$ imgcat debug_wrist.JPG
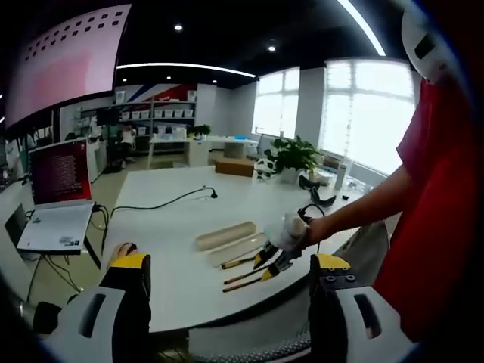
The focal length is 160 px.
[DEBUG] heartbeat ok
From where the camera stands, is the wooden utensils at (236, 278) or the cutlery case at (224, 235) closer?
the wooden utensils
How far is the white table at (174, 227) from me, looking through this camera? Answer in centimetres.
57.7 centimeters
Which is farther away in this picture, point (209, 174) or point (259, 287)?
point (209, 174)
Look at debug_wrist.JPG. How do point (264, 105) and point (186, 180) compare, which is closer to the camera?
point (186, 180)
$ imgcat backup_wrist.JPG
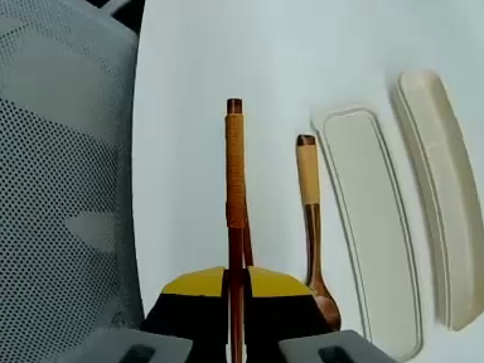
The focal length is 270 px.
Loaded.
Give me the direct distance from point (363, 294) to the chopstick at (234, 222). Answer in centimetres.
13.9 centimeters
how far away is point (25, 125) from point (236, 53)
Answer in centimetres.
19.9 centimeters
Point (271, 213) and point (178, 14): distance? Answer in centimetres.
23.0 centimeters
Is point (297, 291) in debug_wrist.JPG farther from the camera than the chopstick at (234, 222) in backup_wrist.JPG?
yes
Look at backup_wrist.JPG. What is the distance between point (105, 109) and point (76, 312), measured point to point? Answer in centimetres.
20.0 centimeters
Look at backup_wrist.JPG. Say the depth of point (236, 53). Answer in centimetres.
23.0 centimeters
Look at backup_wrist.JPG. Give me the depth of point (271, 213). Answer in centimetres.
20.6 centimeters
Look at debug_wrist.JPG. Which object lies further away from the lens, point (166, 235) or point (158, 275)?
point (166, 235)
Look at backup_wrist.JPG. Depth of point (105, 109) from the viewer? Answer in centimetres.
23.2 centimeters
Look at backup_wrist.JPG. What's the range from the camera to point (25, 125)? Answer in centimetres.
15.8 centimeters
